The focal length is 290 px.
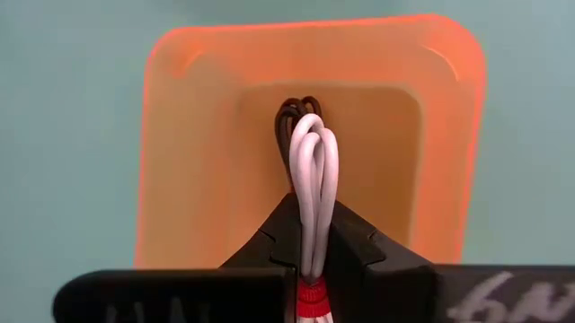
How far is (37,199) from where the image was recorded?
0.875 ft

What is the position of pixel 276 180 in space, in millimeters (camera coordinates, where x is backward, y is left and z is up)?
(-177, 6, -13)

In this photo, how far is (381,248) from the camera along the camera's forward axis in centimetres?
6.5

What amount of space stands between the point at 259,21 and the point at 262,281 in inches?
7.29

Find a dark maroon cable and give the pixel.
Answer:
[292,113]

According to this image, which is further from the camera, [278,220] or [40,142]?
[40,142]

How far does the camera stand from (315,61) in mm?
153

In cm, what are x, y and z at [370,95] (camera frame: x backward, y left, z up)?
(-16.1, -4.7, 3.5)

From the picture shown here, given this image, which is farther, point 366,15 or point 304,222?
point 366,15

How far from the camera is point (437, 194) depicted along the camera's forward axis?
153 mm

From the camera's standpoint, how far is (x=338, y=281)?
7.5 cm

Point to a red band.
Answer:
(313,301)

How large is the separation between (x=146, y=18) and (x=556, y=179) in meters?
0.273

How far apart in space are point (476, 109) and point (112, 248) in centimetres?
27.4

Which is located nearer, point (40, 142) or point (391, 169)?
point (391, 169)

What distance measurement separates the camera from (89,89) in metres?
0.240

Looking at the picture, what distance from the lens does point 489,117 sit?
0.146 metres

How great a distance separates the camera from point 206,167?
0.165 meters

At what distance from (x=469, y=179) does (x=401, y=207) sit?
1.45 inches
